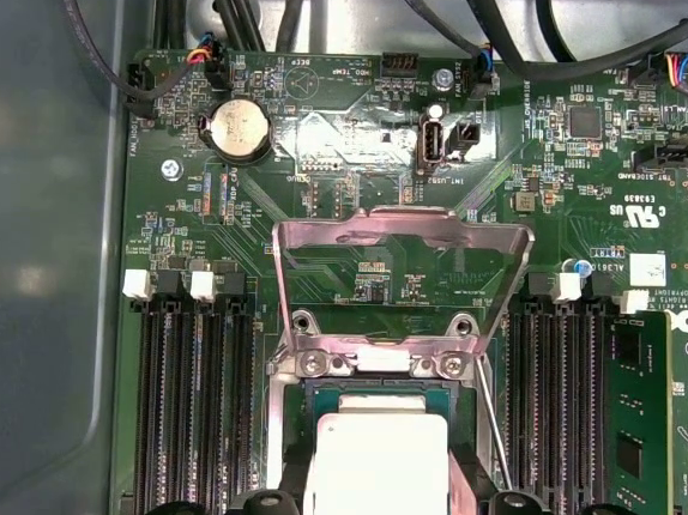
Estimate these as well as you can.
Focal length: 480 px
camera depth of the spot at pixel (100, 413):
16 cm
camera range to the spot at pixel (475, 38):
19 cm
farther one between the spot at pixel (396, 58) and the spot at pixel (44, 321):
The spot at pixel (396, 58)
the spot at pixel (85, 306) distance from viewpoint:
15 cm
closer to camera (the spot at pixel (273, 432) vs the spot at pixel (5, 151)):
The spot at pixel (5, 151)
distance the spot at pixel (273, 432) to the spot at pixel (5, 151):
11 cm
